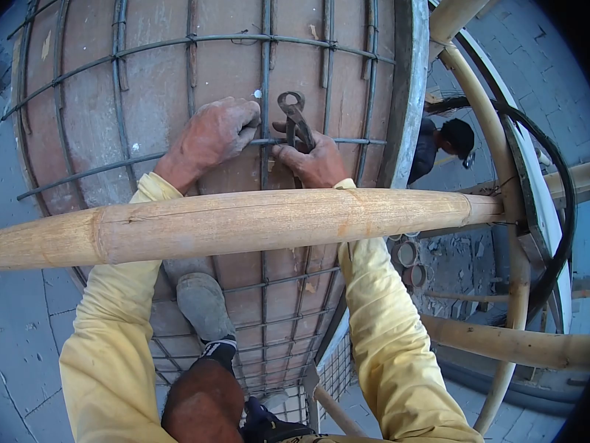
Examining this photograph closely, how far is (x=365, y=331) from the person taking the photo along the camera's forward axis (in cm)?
27.3

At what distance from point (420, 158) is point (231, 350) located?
1.221m

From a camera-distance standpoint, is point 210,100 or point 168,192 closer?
point 168,192

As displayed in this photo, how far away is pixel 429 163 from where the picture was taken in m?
1.080

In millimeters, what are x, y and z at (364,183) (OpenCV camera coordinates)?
(148, -82, 464)

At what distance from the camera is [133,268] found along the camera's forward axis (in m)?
0.200

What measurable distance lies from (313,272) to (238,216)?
410mm

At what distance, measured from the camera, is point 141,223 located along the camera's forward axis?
0.134 metres

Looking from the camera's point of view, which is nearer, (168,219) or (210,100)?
(168,219)

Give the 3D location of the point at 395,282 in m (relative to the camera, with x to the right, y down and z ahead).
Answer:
(0.133, 0.077, 0.268)

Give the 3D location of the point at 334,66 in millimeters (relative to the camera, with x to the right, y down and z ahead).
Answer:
(73, -261, 314)

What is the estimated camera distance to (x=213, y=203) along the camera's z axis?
159 mm

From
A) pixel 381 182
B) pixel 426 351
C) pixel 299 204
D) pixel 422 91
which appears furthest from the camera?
pixel 381 182

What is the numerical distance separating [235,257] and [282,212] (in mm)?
328

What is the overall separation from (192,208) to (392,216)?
0.590 ft

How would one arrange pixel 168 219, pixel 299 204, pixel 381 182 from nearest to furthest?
pixel 168 219 < pixel 299 204 < pixel 381 182

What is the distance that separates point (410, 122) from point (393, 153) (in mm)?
73

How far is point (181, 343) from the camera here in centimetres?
55.0

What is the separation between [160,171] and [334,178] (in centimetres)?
21.3

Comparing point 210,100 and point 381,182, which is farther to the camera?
point 381,182

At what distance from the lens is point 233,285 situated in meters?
0.489

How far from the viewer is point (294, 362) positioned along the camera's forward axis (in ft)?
2.900

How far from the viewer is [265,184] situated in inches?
14.84
